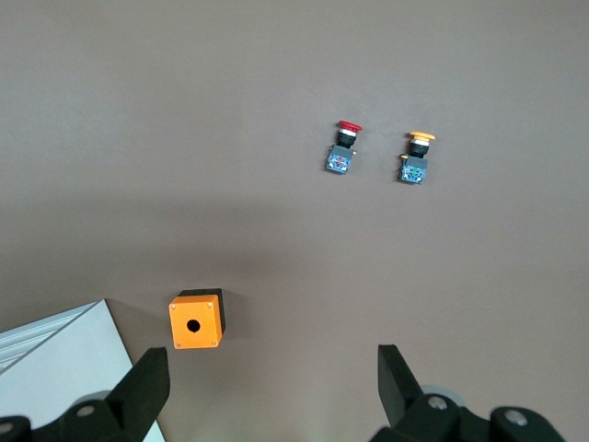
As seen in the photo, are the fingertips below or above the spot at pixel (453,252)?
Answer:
Below.
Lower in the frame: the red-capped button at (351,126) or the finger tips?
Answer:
The finger tips.
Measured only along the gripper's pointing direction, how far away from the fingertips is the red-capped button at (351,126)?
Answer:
40.1 centimeters.
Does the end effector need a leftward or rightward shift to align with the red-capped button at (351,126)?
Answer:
Right.
